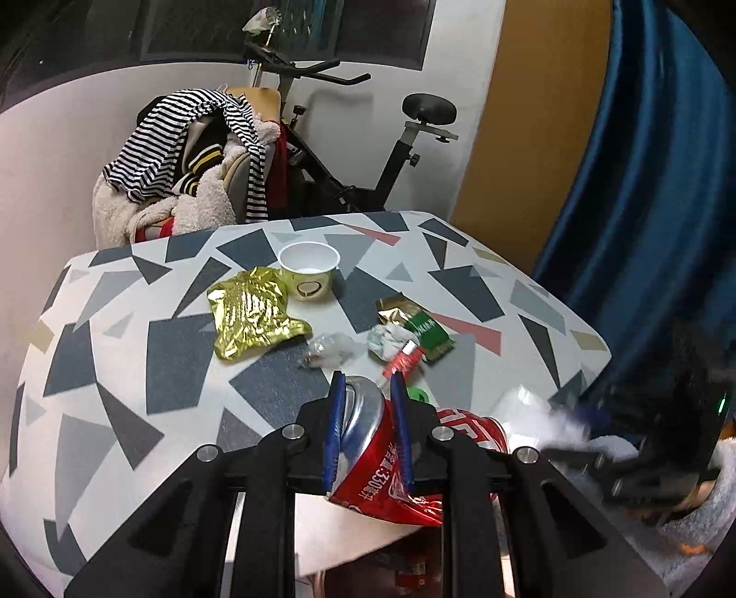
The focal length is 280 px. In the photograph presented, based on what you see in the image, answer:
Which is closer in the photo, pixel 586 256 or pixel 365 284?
pixel 365 284

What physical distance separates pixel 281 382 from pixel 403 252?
1.157 ft

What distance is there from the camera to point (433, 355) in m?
0.328

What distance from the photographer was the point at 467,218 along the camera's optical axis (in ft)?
2.428

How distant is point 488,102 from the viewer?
0.527 meters

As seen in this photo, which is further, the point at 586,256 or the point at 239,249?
the point at 586,256

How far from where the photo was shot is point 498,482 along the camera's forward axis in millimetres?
63

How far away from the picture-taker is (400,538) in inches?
7.19

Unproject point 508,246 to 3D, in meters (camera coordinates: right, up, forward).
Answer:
(0.418, 0.174, 0.740)

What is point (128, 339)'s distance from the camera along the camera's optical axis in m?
0.275

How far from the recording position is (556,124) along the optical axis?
49.0cm

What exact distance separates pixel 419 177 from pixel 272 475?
53.83 inches

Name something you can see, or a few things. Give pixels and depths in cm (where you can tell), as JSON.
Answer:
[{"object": "worktop", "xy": [114, 368]}, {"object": "crushed red can", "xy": [374, 464], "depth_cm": 9.6}]

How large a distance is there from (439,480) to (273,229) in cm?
56.2

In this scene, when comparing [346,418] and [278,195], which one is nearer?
[346,418]

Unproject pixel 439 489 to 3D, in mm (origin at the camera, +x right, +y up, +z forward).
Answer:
(21, -51, 65)

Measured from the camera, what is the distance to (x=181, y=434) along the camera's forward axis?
21.1 cm

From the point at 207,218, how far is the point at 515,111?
818 millimetres
